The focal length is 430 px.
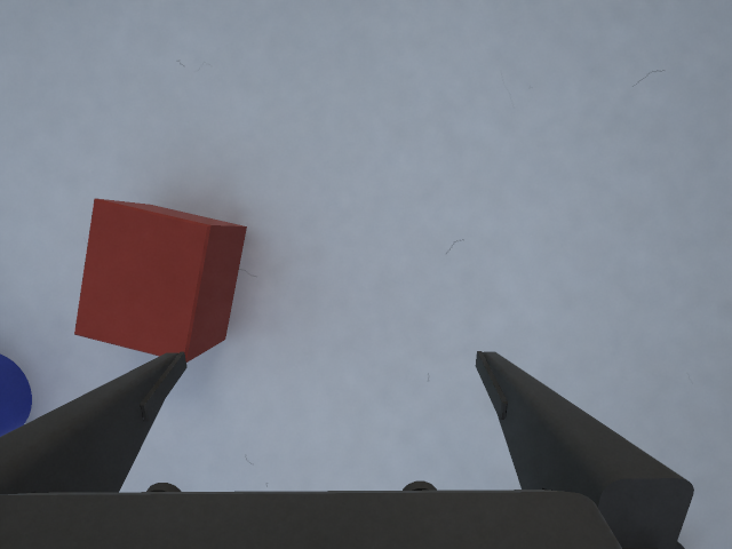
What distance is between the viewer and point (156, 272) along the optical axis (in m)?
0.143

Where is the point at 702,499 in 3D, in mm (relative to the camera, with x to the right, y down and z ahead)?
(133, 88, 168)

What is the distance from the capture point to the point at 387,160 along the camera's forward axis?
6.54 inches

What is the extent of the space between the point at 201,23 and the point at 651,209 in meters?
0.187

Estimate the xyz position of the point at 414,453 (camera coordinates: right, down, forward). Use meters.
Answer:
(0.020, 0.074, 0.177)

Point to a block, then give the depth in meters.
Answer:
(158, 278), 0.143 meters

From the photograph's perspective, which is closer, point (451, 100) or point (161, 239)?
point (161, 239)

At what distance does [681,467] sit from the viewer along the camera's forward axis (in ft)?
0.550

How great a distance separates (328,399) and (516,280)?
0.090m

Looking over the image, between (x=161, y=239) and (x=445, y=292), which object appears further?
(x=445, y=292)

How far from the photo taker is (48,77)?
0.574 feet

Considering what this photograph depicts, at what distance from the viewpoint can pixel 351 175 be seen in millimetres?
168

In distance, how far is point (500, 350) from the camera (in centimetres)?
16.9

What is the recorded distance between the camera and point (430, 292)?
0.557 feet

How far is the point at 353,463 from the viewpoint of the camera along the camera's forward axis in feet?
0.589

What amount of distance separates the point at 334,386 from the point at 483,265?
7.8cm

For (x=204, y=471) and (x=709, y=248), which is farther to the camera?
(x=204, y=471)

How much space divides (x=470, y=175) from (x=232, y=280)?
0.102m
